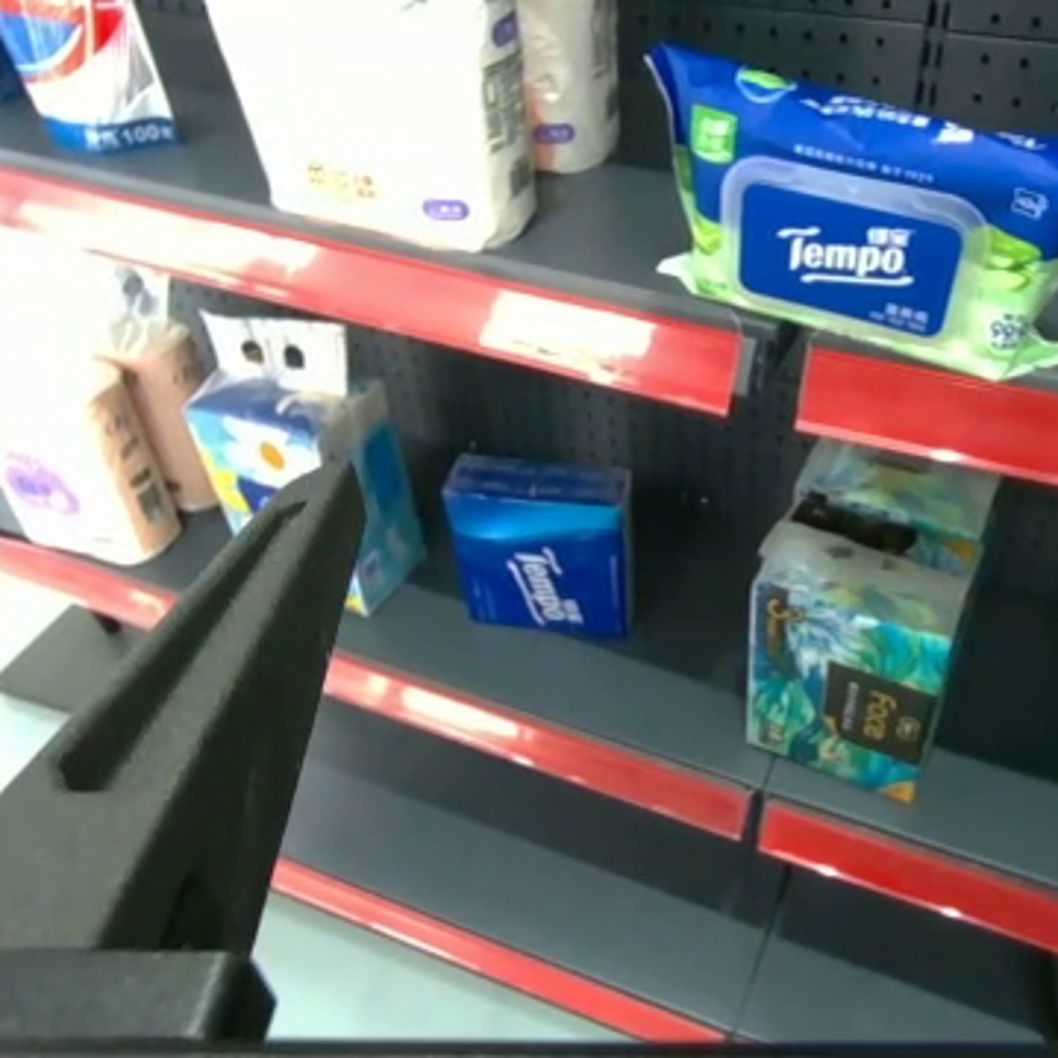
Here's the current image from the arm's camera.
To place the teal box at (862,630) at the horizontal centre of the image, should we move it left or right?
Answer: left
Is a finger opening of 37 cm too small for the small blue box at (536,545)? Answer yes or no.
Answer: no
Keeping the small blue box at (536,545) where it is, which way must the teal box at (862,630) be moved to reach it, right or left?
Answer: left
